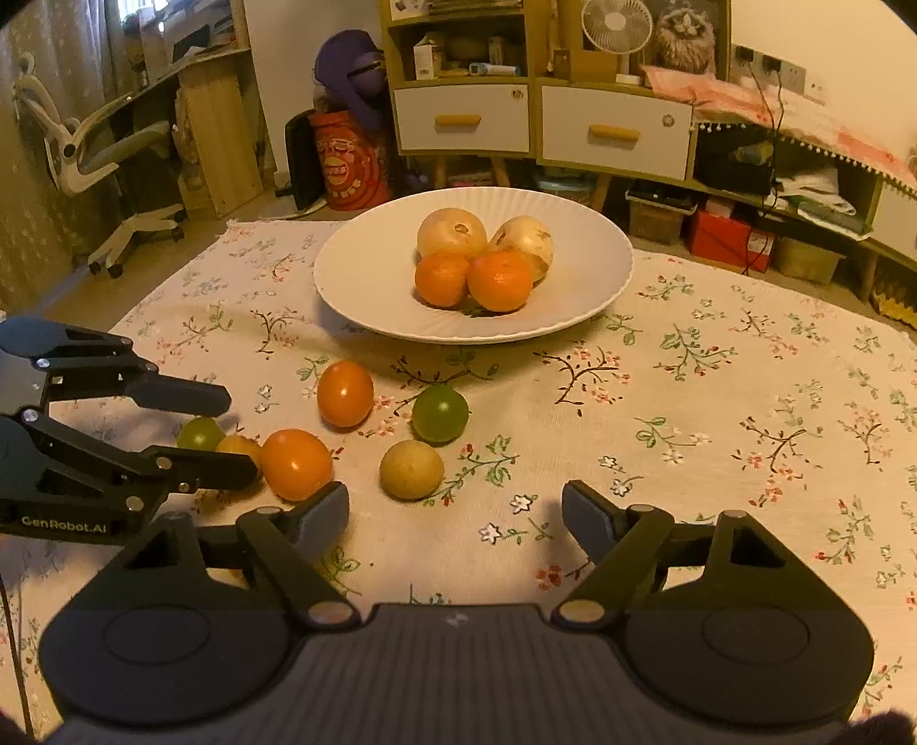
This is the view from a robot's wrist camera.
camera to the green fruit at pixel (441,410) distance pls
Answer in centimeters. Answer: The camera is 19.9cm from the green fruit at pixel (441,410).
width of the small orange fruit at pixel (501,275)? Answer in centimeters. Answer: Maybe 3.8cm.
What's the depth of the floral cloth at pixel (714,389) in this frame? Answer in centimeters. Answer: The camera is 20.7cm from the floral cloth at pixel (714,389).
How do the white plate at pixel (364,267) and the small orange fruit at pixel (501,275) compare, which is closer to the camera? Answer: The closer one is the small orange fruit.
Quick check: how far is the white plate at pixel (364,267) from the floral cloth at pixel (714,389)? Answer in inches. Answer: About 9.4in apart.
